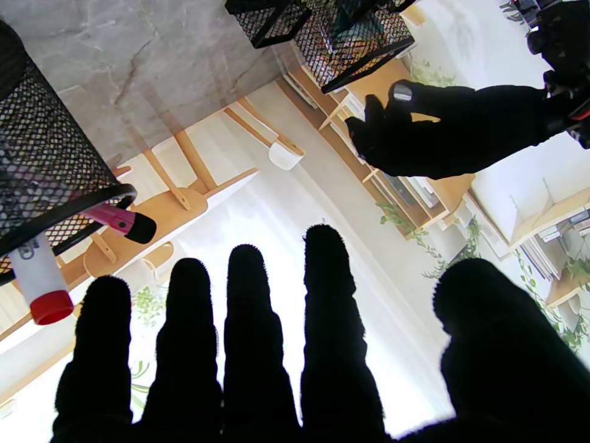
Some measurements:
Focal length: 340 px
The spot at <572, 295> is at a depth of 76.2 centimetres.
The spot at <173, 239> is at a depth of 43.4 centimetres.
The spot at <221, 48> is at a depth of 32.3 centimetres.
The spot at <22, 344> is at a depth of 36.9 centimetres.
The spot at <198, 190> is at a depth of 46.4 centimetres.
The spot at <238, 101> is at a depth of 52.6 centimetres.
